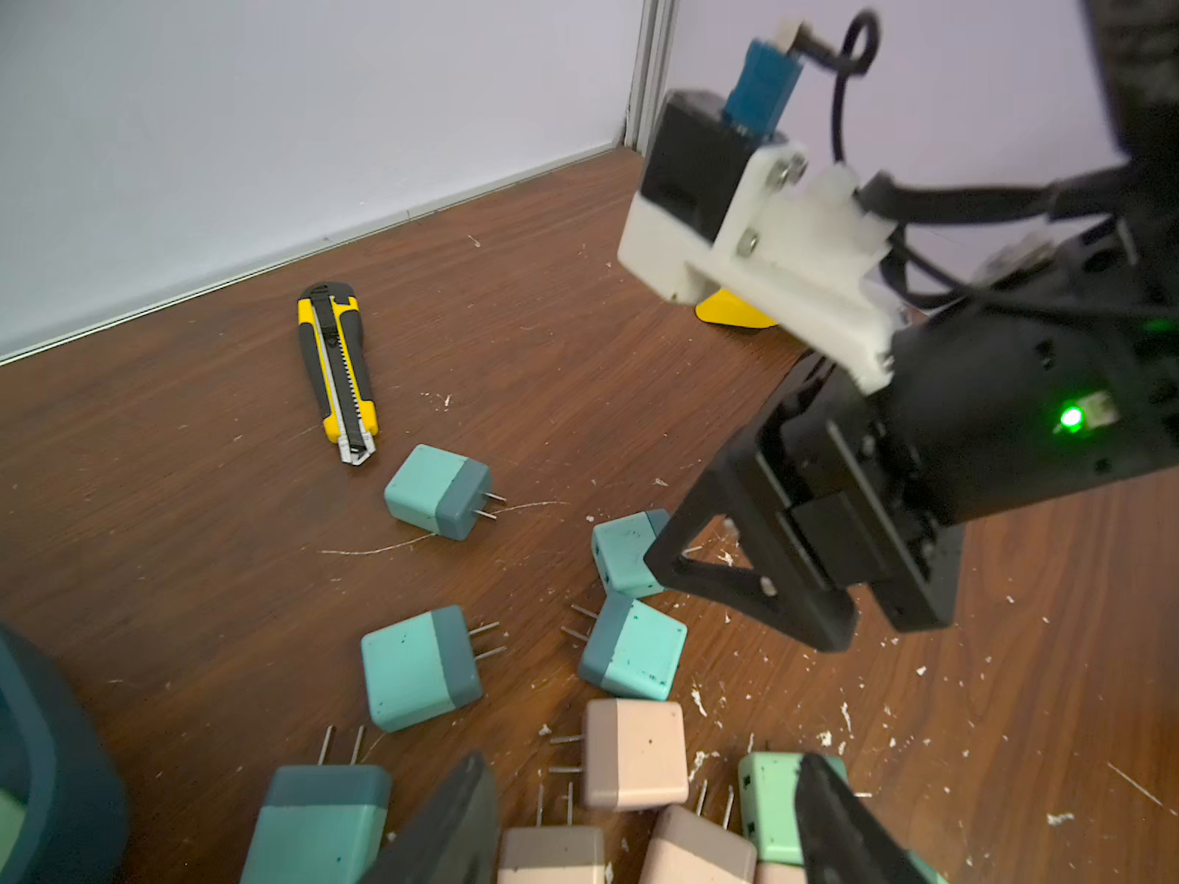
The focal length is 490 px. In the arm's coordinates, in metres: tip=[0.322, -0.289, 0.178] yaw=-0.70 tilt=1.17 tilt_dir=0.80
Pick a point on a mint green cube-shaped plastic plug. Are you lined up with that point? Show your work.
Mint green cube-shaped plastic plug: at (638, 639)
Spot straight below the gripper: (582, 845)
Gap right in the picture ~ 0.023 m
Gap up in the picture ~ 0.078 m
Picture right, in the arm's axes = (cos(yaw), sin(yaw)) = (cos(-0.70), sin(-0.70)) = (0.765, -0.644)
Picture up, in the arm's axes = (-sin(yaw), cos(yaw)) = (0.644, 0.765)
Move = gap right * picture right + gap up * picture up = 0.023 * (0.765, -0.644) + 0.078 * (0.644, 0.765) = (0.068, 0.045) m
Goal = tip + move = (0.322, -0.289) + (0.068, 0.045) = (0.390, -0.244) m
Distance to move = sqrt(0.068**2 + 0.045**2) = 0.082 m
Lined up (within 0.02 m)? 0.082 >= 0.02, so no
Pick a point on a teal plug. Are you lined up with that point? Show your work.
Teal plug: at (319, 826)
Spot straight below the gripper: (582, 845)
Gap right in the picture ~ -0.099 m
Gap up in the picture ~ 0.004 m
Picture right, in the arm's axes = (cos(yaw), sin(yaw)) = (cos(-0.70), sin(-0.70)) = (0.765, -0.644)
Picture up, in the arm's axes = (-sin(yaw), cos(yaw)) = (0.644, 0.765)
Move = gap right * picture right + gap up * picture up = -0.099 * (0.765, -0.644) + 0.004 * (0.644, 0.765) = (-0.073, 0.067) m
Goal = tip + move = (0.322, -0.289) + (-0.073, 0.067) = (0.249, -0.222) m
Distance to move = sqrt((-0.073)**2 + 0.067**2) = 0.099 m
Lined up (within 0.02 m)? 0.099 >= 0.02, so no
